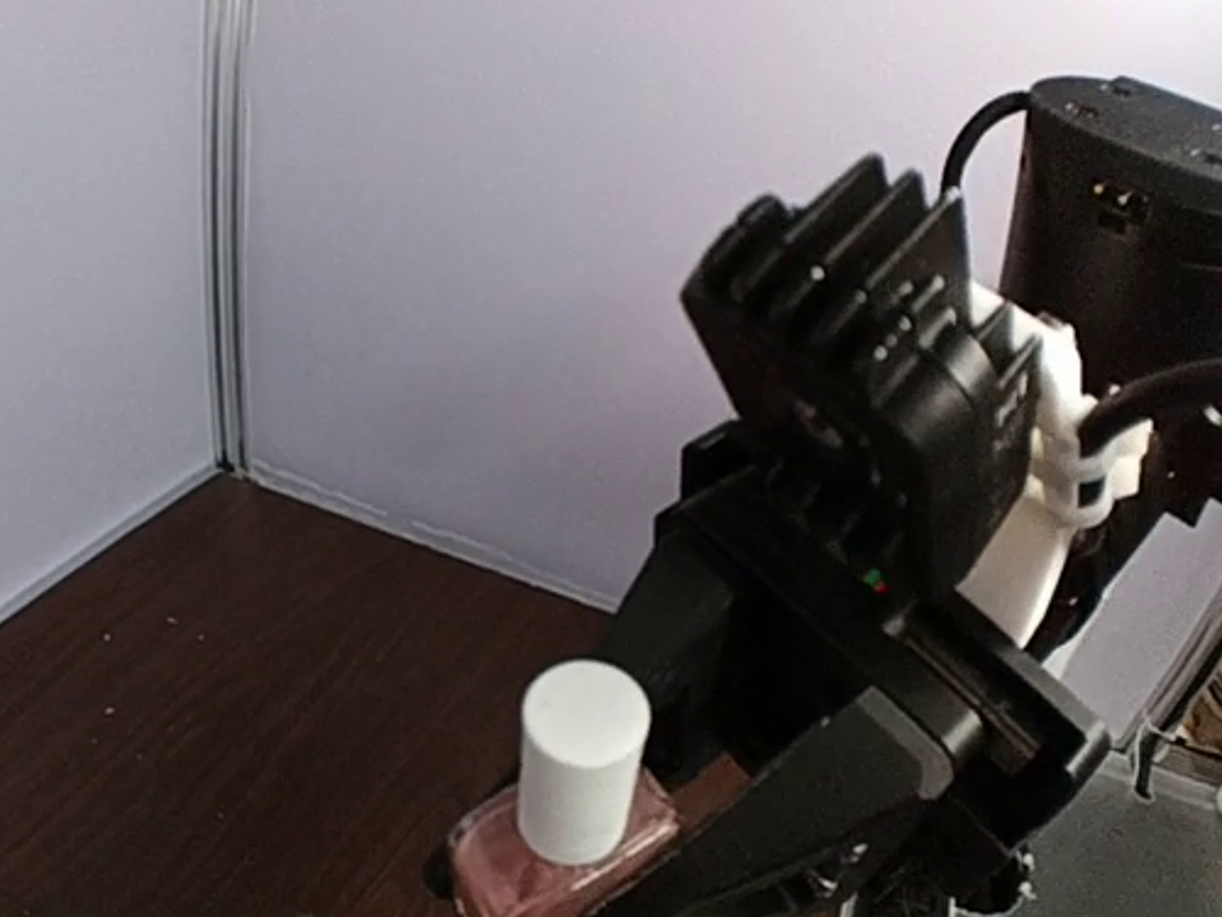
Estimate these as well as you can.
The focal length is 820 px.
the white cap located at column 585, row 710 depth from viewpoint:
100 mm
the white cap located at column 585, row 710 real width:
15 mm
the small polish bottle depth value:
106 mm
